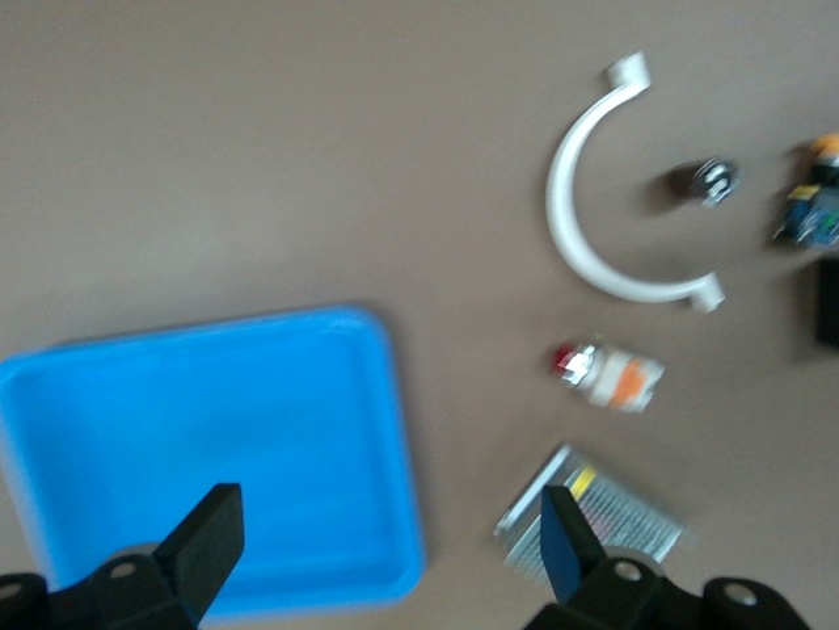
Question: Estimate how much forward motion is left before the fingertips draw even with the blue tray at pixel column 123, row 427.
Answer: 27.8cm.

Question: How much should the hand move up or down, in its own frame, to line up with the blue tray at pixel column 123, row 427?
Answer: Down 5.7cm.

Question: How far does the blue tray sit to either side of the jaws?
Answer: Left 25.6cm.

